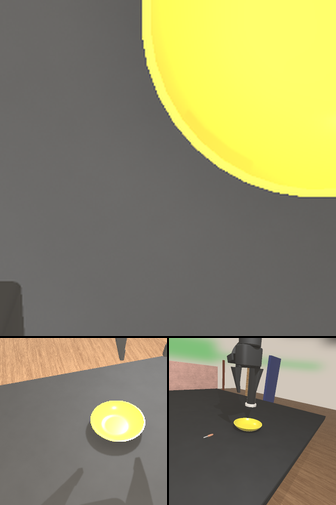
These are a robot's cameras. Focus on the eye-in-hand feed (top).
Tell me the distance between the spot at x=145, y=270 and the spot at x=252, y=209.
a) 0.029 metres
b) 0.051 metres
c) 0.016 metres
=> b)
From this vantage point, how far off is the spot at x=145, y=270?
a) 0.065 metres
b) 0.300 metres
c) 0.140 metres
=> b)
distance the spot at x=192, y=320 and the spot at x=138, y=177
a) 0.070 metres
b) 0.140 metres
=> a)
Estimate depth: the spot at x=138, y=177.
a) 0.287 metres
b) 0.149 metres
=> a)
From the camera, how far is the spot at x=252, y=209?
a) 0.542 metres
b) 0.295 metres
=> b)
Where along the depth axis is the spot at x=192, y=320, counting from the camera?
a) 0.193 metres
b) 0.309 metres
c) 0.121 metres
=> b)
